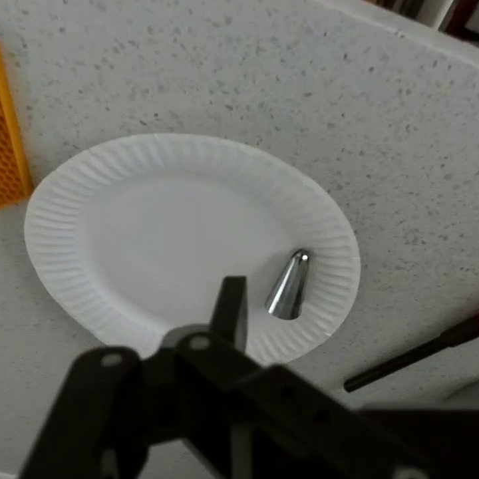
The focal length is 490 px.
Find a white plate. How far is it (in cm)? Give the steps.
Position in the image: (175, 226)
Edges: (24, 237), (359, 256)
Size in the image = sqrt((359 - 24)^2 + (256 - 237)^2) = 336 px
Actual size ≈ 22.3 cm
Depth = focal length * actual size / size in the image = 490 * 22.3 / 336 = 32.5 cm
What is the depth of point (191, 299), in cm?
37.3
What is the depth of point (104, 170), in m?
0.285
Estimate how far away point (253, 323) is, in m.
0.382
